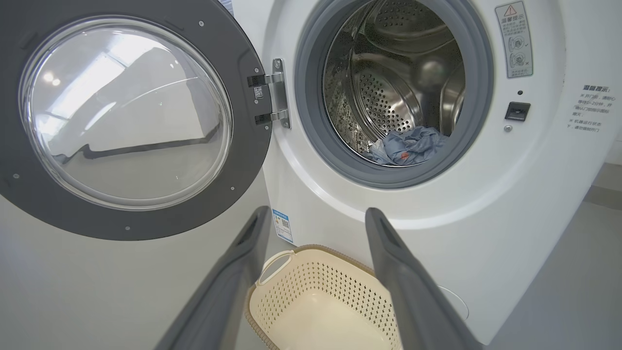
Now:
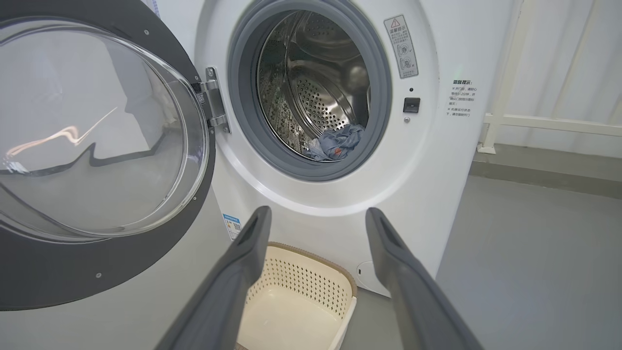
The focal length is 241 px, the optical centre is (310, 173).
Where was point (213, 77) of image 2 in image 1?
[279, 69]
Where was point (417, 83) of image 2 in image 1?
[530, 86]
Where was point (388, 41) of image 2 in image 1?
[498, 32]
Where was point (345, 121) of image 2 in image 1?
[409, 122]
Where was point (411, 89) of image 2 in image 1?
[520, 92]
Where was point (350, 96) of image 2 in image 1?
[419, 94]
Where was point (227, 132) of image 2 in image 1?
[287, 127]
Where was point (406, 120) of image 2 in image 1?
[507, 129]
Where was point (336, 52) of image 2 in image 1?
[408, 45]
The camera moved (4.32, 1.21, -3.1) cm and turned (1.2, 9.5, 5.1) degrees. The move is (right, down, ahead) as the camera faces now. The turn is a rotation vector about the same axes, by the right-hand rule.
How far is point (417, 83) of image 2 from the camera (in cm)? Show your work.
In image 1: (530, 86)
Lens distortion: too large to triangulate
Depth by eye ~ 33.2 cm
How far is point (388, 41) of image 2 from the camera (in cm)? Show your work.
In image 1: (498, 32)
Lens distortion: too large to triangulate
Depth by eye ~ 32.2 cm
